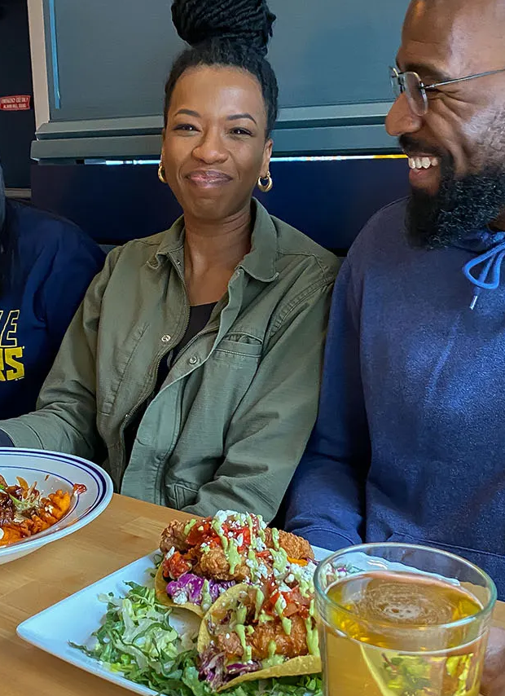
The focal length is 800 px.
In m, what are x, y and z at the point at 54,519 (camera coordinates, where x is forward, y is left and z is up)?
(1.05, 0.26, -0.23)

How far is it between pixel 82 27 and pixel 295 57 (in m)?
0.86

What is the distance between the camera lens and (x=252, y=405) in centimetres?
149

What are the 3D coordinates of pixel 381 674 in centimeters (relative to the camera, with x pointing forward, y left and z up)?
(52, -9, -22)

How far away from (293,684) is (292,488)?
79 cm

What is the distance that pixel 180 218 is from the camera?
1.75m

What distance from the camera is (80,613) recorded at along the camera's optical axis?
2.67ft

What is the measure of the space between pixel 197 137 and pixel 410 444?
76 centimetres

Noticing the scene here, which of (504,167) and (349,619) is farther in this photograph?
(504,167)

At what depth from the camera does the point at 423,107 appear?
126 cm

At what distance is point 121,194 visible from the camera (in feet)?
7.43

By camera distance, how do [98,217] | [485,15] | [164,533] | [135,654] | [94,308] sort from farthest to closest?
1. [98,217]
2. [94,308]
3. [485,15]
4. [164,533]
5. [135,654]

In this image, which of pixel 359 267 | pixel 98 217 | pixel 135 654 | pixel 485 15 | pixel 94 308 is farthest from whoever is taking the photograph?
pixel 98 217

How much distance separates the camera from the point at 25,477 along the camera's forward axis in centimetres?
120

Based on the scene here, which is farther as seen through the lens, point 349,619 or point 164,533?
point 164,533

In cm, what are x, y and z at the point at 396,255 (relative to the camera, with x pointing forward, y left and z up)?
(139, -25, 16)

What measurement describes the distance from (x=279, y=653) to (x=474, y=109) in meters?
0.87

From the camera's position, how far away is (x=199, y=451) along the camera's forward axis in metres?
1.53

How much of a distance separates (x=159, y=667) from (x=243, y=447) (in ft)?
2.37

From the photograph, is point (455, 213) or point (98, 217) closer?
point (455, 213)

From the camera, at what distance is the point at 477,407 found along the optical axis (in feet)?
4.04

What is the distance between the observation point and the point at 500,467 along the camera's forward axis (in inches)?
48.3

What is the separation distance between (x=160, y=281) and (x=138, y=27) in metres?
1.20
